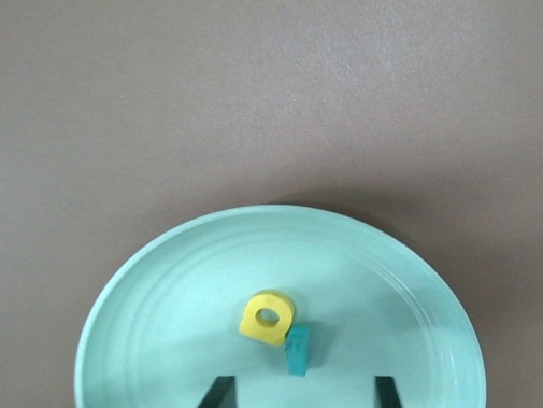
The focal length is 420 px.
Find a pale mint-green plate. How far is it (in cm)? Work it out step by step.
Pixel: (160, 336)
Edge pixels: (79, 349), (479, 349)
Size in the image = 479 - 79 = 400 px
True size ≈ 18.5 cm
Distance = focal length × true size / size in the image = 420 × 18.5 / 400 = 19.4 cm
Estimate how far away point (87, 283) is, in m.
0.213
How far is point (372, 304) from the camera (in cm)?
20.7
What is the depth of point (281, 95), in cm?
19.1
